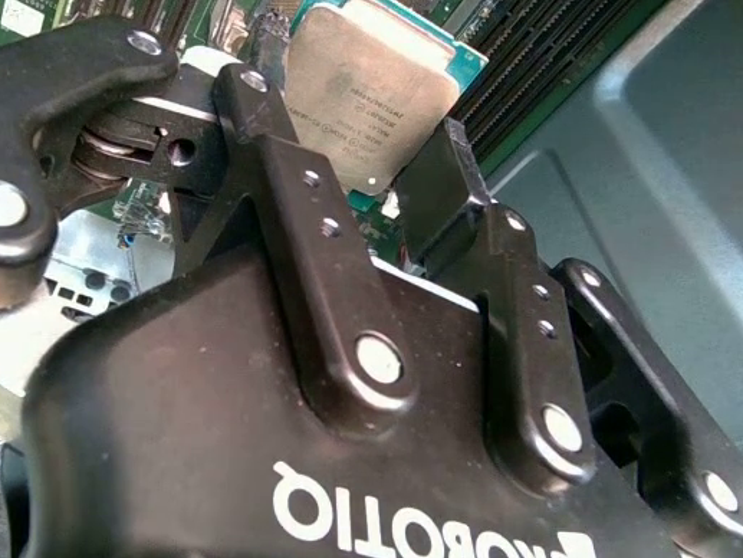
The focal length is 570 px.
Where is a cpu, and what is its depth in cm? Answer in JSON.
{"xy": [374, 74], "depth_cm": 12.6}
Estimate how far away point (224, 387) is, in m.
0.057
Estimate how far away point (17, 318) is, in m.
0.062
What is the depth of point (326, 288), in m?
0.065
